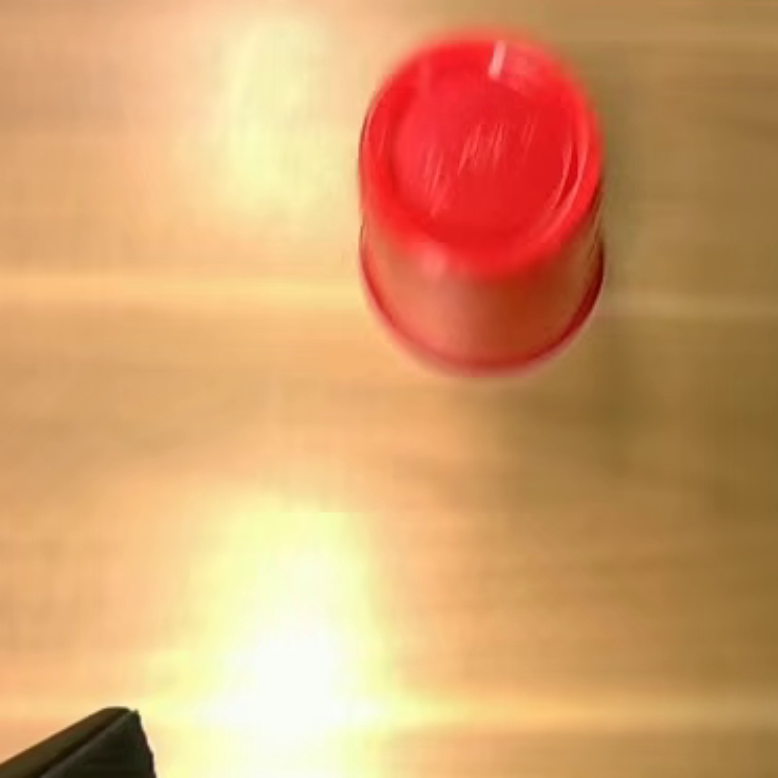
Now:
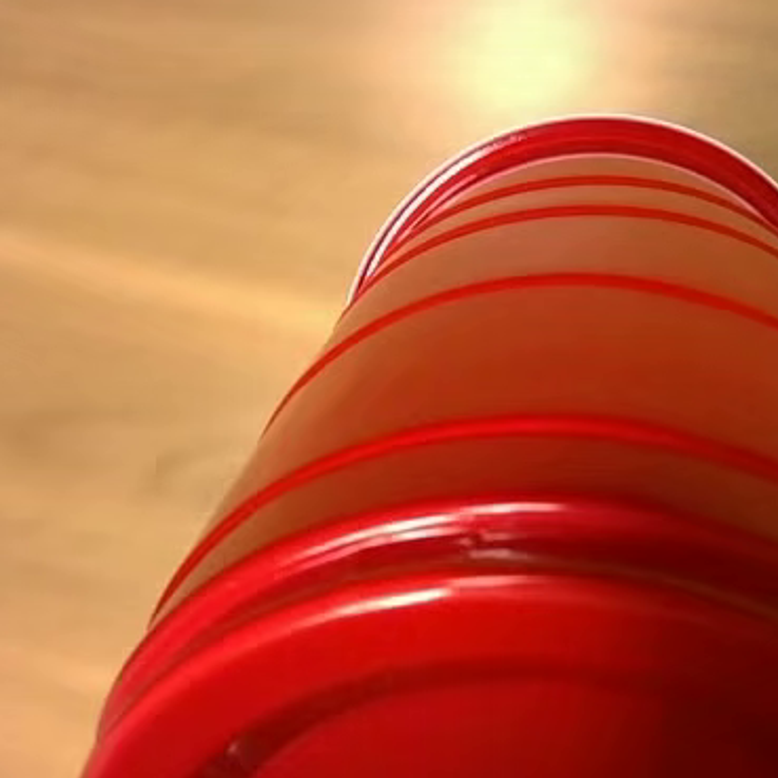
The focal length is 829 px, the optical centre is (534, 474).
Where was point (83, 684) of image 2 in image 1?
out of view
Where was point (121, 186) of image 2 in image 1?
out of view
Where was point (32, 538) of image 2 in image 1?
out of view
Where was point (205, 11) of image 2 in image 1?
out of view
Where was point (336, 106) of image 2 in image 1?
out of view
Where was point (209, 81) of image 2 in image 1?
out of view
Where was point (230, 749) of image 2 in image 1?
on the gripper
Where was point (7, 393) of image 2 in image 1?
out of view
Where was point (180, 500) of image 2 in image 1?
out of view
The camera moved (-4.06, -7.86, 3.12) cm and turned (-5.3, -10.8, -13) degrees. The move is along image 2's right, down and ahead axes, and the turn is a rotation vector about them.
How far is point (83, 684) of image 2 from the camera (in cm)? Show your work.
In image 1: out of view, so can't triangulate
Depth by eye: about 32.9 cm
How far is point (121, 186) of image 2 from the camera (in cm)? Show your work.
In image 1: out of view, so can't triangulate
Depth by eye: about 29.9 cm
